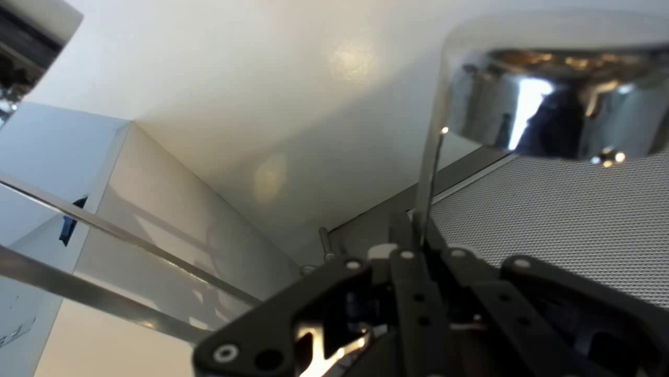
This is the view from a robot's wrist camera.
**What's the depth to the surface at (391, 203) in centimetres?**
48 centimetres

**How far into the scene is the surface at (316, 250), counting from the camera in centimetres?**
51 centimetres

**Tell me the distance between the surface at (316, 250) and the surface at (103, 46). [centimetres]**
33 centimetres

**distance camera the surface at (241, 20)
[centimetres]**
32 centimetres

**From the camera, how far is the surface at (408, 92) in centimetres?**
39 centimetres

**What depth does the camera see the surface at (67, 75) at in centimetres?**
32 centimetres

